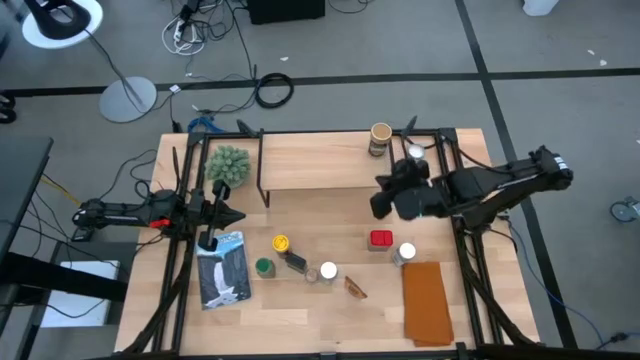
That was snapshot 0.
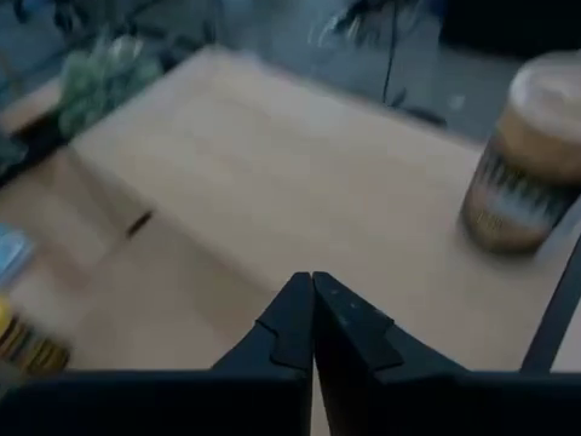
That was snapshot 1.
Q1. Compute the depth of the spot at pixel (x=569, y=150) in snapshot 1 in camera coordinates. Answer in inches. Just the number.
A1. 7.0

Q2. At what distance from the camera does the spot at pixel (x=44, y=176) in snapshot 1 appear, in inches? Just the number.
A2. 22.1

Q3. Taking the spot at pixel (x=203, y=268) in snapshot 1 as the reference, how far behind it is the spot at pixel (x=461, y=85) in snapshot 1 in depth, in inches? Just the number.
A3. 54.6

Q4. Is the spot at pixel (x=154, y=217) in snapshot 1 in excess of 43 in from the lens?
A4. no

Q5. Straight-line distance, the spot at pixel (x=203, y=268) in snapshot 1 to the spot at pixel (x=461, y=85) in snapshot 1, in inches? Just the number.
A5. 69.8

